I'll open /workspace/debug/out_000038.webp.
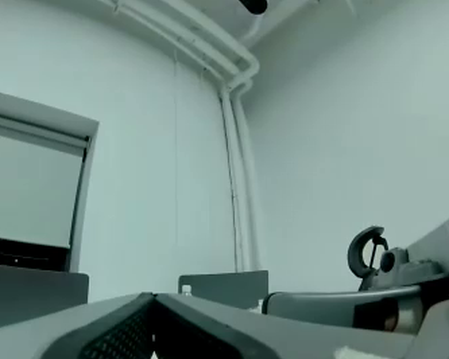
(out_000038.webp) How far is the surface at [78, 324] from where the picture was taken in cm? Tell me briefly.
5.0 cm or so.

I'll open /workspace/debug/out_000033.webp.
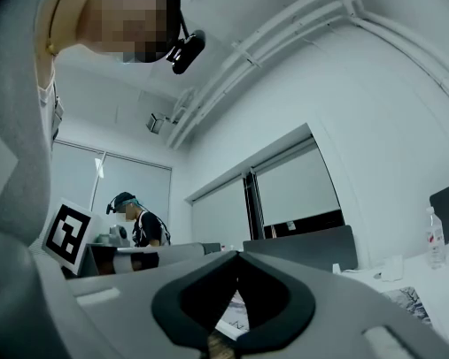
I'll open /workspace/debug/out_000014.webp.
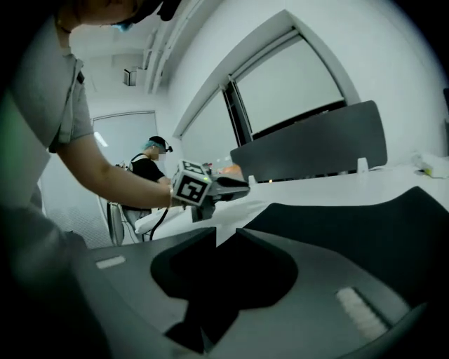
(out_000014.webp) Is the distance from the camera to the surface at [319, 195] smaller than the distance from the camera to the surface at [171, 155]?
yep

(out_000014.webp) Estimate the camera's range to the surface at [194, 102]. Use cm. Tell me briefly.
Depth: 107.0 cm.

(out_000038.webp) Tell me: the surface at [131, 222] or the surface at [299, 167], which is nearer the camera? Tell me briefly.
The surface at [131, 222] is closer to the camera.

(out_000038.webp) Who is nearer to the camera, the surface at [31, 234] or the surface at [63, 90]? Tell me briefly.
Should be the surface at [31, 234].

